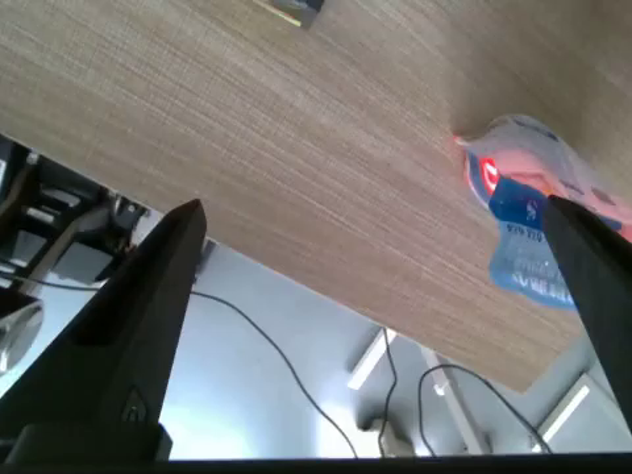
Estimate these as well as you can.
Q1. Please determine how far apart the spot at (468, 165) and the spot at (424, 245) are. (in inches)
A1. 3.2 in

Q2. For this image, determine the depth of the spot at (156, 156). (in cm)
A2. 30.9 cm

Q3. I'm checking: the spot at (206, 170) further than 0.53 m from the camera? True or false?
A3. false

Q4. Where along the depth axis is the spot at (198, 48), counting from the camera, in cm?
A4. 28.3 cm

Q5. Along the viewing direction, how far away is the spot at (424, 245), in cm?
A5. 34.8 cm

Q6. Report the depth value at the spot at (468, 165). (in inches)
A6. 11.5 in

